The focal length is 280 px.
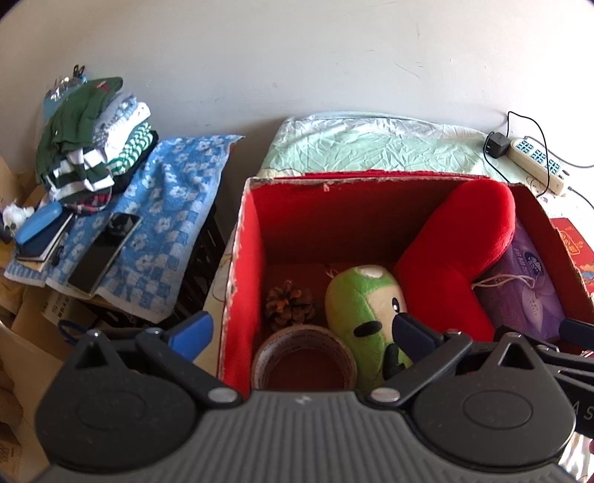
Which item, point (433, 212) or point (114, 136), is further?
point (114, 136)

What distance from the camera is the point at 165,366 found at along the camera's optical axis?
0.066 m

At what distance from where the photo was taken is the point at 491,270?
0.193 m

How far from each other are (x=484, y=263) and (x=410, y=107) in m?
0.436

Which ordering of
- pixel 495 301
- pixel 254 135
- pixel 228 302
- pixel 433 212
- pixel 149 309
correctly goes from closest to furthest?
pixel 228 302 → pixel 495 301 → pixel 433 212 → pixel 149 309 → pixel 254 135

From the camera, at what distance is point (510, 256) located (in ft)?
0.611

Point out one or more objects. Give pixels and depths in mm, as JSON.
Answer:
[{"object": "tape roll", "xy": [304, 349], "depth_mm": 244}, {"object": "red cardboard box", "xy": [241, 260], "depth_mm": 177}, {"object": "phone", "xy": [104, 256], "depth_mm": 334}, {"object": "pine cone", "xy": [290, 305], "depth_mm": 236}, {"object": "green plush toy", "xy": [364, 301], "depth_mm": 202}, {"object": "purple tissue pack", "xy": [529, 293], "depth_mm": 165}]

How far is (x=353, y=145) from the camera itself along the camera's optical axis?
18.02 inches

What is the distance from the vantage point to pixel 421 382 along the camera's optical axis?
0.064 meters

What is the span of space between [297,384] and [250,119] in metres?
0.538

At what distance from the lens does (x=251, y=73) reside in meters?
0.475

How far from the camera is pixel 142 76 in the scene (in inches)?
18.45

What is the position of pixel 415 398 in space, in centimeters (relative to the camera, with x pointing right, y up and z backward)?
(2.9, -4.0, -6.1)

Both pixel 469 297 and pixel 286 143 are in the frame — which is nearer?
pixel 469 297

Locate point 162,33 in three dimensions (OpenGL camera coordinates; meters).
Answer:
(-0.301, 0.451, -0.391)

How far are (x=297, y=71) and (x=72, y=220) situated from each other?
54.2cm

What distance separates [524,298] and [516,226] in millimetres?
86

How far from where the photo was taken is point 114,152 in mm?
393
